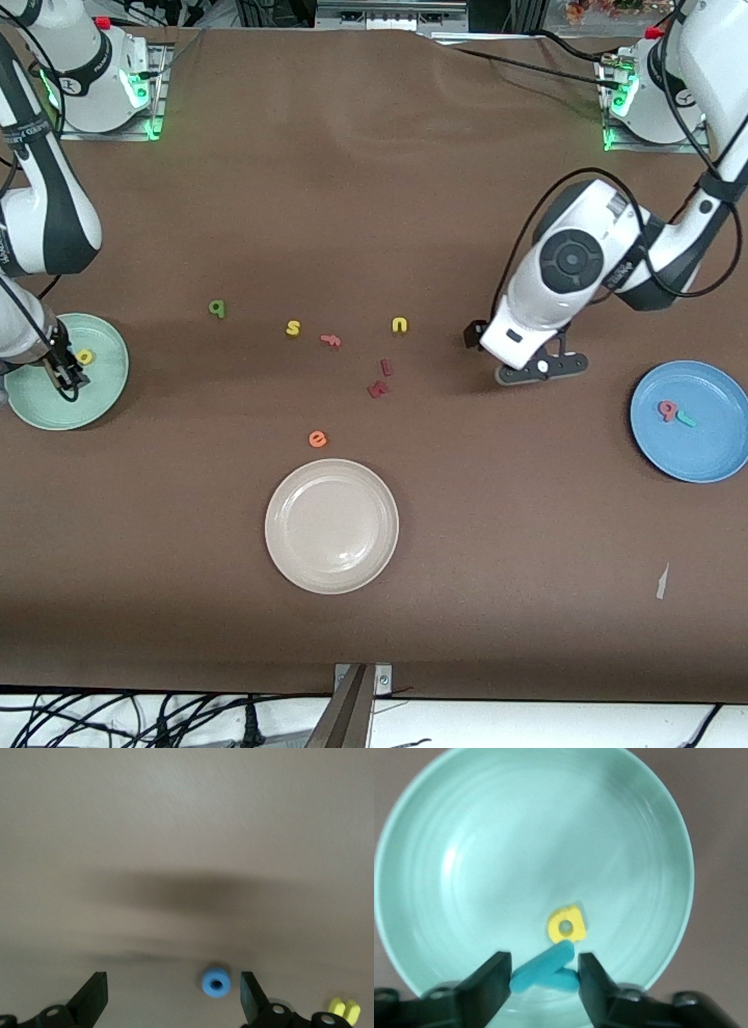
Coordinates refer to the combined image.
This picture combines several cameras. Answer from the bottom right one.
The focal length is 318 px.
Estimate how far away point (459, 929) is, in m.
0.204
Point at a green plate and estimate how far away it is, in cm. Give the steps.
Position in the image: (425, 842)
Edge pixels: (374, 862), (691, 853)
Span in the image = √((691 − 374)² + (862 − 853)²) = 317 px
Physical span ≈ 19.4 cm
Depth = focal length × physical span / span in the image = 318 × 19.4 / 317 = 19.5 cm
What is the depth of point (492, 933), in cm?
21.0
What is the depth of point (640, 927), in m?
0.230
